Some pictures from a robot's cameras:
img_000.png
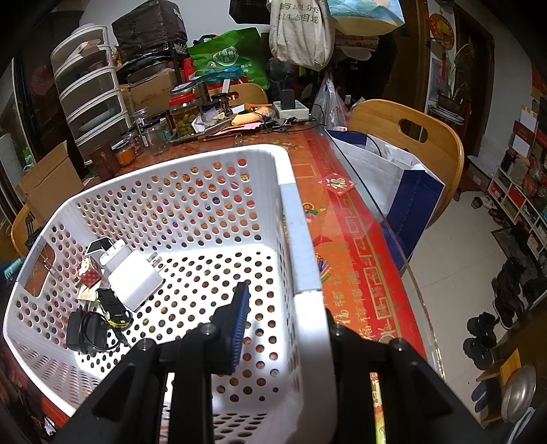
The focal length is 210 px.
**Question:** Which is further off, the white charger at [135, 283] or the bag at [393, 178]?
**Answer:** The bag.

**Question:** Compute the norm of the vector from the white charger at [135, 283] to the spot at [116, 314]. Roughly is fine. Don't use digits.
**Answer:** Five centimetres.

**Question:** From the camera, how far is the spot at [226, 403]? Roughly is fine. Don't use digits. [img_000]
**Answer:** Thirteen centimetres.

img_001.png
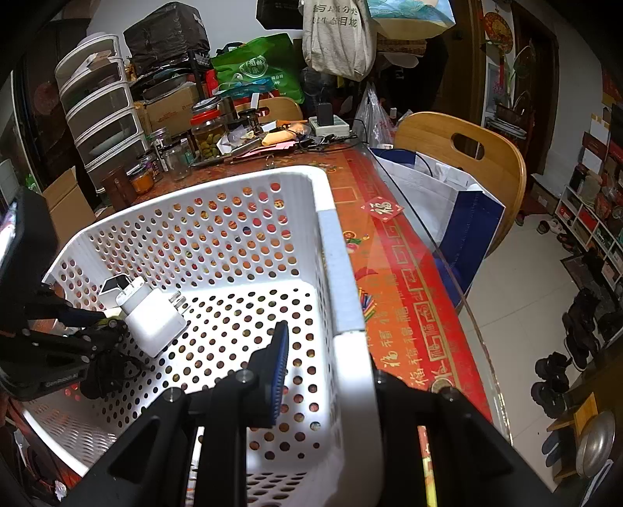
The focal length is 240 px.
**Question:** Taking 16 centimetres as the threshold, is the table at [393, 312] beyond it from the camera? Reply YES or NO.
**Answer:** YES.

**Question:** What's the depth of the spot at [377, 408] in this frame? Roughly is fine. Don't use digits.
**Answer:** Seven centimetres.

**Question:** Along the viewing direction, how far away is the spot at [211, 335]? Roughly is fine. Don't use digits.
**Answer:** Twenty-one centimetres.

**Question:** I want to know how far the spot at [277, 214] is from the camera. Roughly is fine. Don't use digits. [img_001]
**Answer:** Twenty centimetres.

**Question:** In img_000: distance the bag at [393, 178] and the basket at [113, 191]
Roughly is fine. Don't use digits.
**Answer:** Fifty-one centimetres.

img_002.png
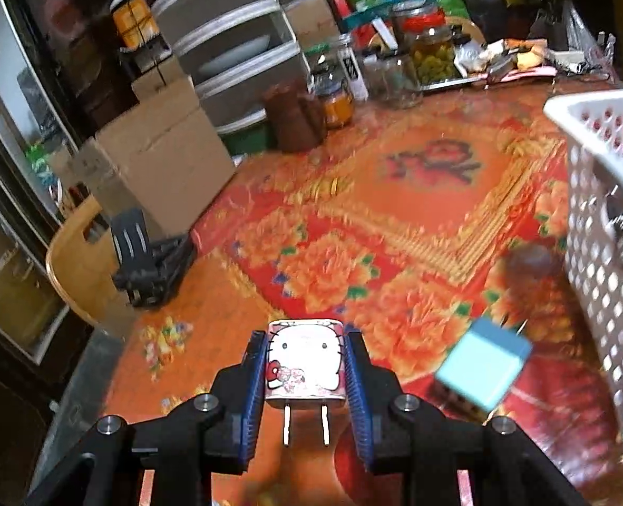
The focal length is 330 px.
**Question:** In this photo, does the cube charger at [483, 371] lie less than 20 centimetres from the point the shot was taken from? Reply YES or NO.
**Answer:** YES.

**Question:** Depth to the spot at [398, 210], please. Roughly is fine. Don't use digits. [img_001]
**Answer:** Thirty-four centimetres.

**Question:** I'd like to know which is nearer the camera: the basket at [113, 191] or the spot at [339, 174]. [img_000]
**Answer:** The basket at [113, 191].

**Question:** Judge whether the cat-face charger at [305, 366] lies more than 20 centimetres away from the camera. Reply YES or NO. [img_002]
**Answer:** NO.

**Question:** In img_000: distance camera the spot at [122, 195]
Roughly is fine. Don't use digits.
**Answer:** Nineteen centimetres.

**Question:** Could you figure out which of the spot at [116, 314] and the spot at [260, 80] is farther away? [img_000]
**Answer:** The spot at [260, 80].

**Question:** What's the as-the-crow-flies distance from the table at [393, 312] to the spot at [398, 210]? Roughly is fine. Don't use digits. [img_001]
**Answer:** Eighteen centimetres.

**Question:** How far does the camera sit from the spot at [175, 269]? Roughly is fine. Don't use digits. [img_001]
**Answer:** Twenty-four centimetres.

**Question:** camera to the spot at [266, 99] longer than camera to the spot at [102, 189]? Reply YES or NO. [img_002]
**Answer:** YES.

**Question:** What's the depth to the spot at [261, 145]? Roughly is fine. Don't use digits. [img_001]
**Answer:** Fifty-five centimetres.

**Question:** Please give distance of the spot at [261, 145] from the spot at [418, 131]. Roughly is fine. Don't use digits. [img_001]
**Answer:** Forty-two centimetres.

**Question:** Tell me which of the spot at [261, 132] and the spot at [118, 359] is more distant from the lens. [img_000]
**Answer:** The spot at [261, 132].

